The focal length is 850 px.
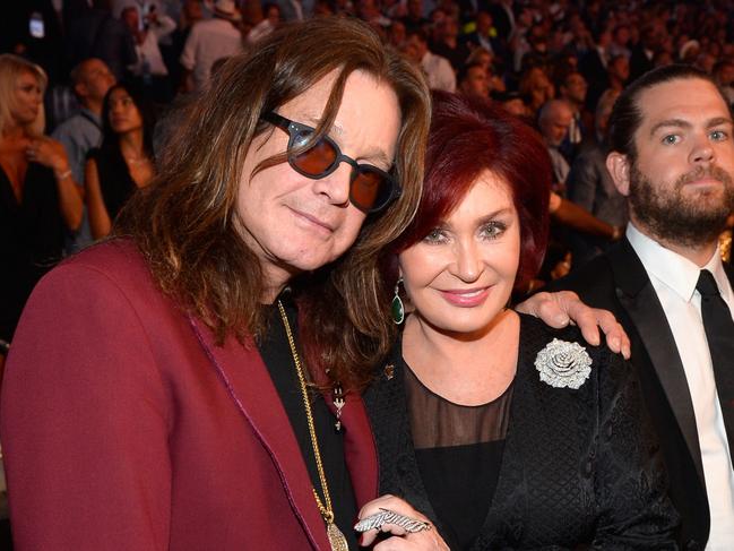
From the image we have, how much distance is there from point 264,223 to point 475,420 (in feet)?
3.08

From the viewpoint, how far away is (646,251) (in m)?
2.92

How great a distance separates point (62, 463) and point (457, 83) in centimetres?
913

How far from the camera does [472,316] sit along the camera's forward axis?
88.3 inches

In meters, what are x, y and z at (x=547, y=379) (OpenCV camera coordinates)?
(0.50, 0.29, 2.35)

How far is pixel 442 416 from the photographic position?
2346 mm

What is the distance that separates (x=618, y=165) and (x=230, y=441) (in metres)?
2.11

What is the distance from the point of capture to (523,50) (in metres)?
12.7

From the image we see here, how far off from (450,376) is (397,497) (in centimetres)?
45

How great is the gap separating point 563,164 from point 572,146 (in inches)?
48.9

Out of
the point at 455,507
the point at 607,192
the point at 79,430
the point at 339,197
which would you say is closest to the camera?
the point at 79,430

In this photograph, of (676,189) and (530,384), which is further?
(676,189)

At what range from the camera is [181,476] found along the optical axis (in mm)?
1481

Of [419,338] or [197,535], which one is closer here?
[197,535]

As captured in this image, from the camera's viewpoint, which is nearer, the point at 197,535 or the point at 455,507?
the point at 197,535

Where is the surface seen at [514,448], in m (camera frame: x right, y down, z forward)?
(0.39, 0.46, 2.27)

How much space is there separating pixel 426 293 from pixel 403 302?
182 millimetres

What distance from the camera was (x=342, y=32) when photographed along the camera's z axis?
182 cm

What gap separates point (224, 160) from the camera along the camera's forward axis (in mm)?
1721

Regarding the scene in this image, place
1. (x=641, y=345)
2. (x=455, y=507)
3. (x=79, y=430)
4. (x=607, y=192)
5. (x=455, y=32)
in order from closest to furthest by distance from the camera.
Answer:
(x=79, y=430), (x=455, y=507), (x=641, y=345), (x=607, y=192), (x=455, y=32)

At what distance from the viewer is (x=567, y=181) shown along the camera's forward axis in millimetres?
6692

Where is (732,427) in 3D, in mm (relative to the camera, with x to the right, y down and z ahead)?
(1140, 473, 2663)

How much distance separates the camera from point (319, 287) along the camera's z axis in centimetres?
225
